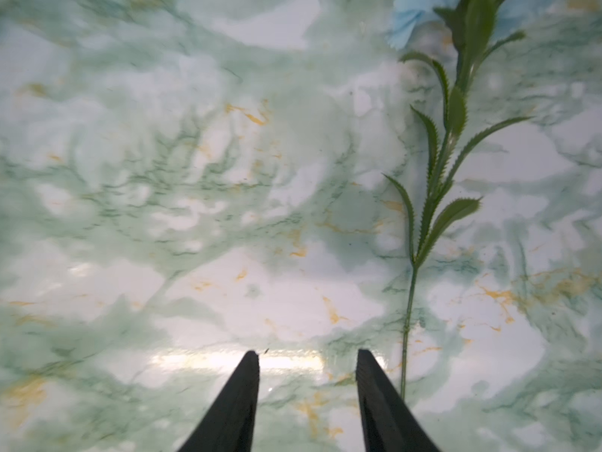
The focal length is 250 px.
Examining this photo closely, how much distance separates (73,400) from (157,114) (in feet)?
0.59

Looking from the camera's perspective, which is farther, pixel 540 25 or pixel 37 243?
pixel 37 243

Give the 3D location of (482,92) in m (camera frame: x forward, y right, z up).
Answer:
(0.146, 0.106, 0.073)

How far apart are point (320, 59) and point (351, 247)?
0.11m

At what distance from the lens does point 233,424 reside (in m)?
0.06

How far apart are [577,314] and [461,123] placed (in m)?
0.13

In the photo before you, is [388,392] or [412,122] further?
[412,122]

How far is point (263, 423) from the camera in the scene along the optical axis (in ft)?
0.53

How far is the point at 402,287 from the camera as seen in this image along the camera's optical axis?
0.15m

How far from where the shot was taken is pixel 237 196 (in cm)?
15.5

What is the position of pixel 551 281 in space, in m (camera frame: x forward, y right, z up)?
(0.150, 0.149, -0.031)

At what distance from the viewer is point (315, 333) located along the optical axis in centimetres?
15.8

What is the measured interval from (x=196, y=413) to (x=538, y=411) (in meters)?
0.21

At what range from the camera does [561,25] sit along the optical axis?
14.2 centimetres

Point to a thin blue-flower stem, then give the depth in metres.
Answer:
[430, 219], 0.148 metres

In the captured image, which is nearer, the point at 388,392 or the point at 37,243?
the point at 388,392

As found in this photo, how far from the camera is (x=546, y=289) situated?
0.15 m

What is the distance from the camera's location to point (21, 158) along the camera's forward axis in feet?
0.53
